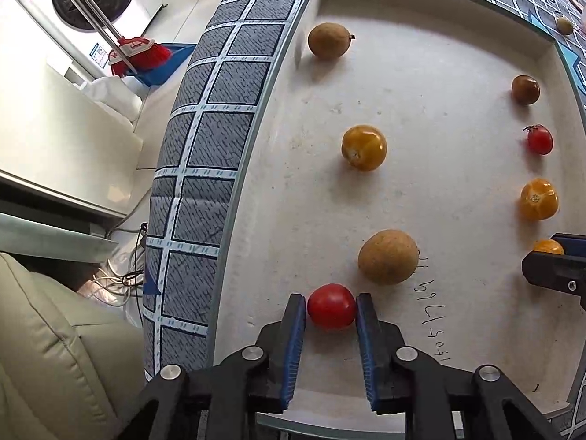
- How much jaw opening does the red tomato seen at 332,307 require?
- about 2.0 centimeters
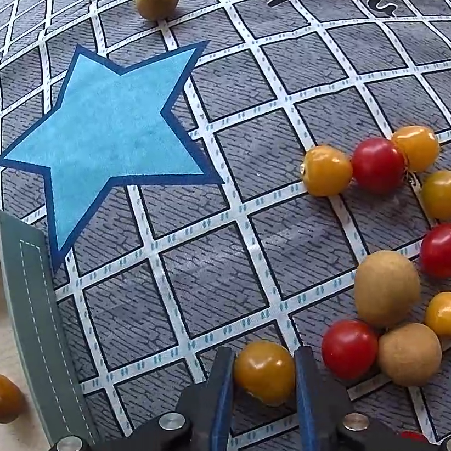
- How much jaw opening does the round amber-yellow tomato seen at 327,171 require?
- about 2.0 centimeters
